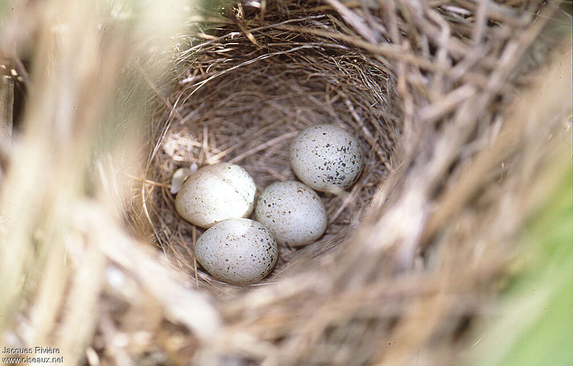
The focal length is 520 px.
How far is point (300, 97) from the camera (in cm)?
13.3
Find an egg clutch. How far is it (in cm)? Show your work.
Position in the image: (271, 207)
Opposite edges: (194, 253), (359, 147)
Size in pixels = √((359 - 194)² + (253 - 147)²) = 196 px
True size ≈ 4.6 cm
Depth = focal length · true size / size in pixels = 520 · 4.6 / 196 = 12.2 cm
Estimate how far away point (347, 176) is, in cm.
12.2
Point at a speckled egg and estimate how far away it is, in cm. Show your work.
Position in the image: (237, 251)
Opposite edges: (195, 248), (278, 253)
Size in pixels = √((278 - 195)² + (253 - 248)²) = 83 px
True size ≈ 1.8 cm
Depth = focal length · true size / size in pixels = 520 · 1.8 / 83 = 11.3 cm
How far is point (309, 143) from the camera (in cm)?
12.3
